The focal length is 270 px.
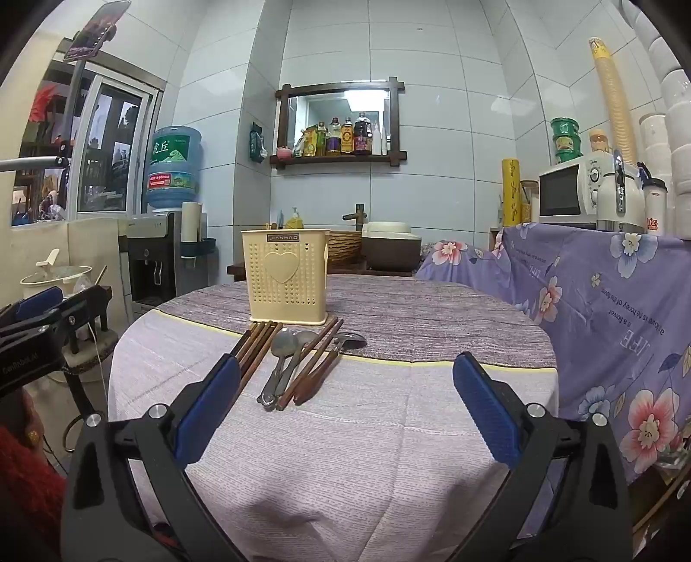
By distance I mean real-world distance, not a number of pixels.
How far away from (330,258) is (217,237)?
569mm

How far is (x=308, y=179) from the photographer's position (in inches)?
56.94

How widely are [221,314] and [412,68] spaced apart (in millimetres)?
1674

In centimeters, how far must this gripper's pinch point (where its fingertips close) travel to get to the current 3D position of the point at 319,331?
28.5

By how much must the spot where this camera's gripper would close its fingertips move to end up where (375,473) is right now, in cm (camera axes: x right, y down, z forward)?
(1.8, 9.2, 1.2)

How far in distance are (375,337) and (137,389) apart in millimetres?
322

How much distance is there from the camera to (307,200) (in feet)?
4.817

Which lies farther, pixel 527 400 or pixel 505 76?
pixel 505 76

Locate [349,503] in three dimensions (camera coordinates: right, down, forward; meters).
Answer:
(0.002, 0.134, 0.116)

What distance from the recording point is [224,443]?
6.29 inches

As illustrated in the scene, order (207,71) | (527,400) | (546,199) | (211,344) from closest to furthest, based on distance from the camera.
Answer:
(527,400), (211,344), (546,199), (207,71)

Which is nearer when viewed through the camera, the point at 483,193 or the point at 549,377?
the point at 549,377

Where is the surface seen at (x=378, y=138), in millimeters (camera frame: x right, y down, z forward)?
(173, -748, 1273)

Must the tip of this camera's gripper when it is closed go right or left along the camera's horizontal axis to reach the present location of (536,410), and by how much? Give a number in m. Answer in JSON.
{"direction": "right", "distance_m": 0.058}

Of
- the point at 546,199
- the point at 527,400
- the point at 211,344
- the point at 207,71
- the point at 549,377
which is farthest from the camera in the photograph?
the point at 207,71

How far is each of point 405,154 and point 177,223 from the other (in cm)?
117.7

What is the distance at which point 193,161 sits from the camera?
1002 millimetres

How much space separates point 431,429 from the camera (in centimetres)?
18.3

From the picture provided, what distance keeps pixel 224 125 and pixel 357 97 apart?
30.96 inches

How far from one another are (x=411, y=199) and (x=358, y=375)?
1278mm

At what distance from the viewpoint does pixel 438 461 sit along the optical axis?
147mm

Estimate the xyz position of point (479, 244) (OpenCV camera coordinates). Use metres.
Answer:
(0.752, -0.197, 1.363)

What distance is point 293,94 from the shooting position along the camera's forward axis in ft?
4.367

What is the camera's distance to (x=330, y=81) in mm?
1310

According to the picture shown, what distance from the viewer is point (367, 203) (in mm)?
1423

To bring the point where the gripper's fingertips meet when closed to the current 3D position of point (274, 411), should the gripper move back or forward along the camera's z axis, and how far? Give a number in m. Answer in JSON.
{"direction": "forward", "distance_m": 0.080}

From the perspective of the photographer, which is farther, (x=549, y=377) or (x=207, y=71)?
(x=207, y=71)
